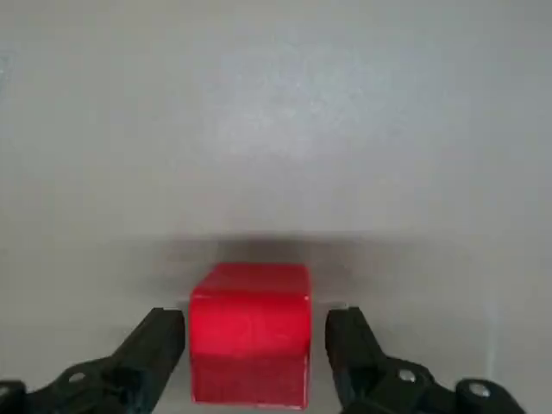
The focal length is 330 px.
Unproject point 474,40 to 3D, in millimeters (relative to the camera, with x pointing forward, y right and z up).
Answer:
(164, 97, 84)

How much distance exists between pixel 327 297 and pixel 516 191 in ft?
0.361

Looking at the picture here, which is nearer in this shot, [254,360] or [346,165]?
[254,360]

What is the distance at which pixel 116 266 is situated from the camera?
179mm

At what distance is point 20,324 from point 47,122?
11.3 centimetres

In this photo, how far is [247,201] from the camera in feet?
0.571

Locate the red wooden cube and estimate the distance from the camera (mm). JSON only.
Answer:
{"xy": [251, 331], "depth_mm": 122}

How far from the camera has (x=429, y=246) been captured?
0.561 ft

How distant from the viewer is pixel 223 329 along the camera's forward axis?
0.122 meters

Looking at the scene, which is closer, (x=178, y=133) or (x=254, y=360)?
(x=254, y=360)

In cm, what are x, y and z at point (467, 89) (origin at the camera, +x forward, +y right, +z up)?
(16.6, 9.4, 6.1)

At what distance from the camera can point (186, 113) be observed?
173mm

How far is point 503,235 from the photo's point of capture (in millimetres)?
169

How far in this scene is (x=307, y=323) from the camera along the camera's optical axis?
122mm

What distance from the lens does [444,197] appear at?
0.555 feet

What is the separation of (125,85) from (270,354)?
0.150 metres

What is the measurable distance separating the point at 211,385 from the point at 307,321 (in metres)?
0.044
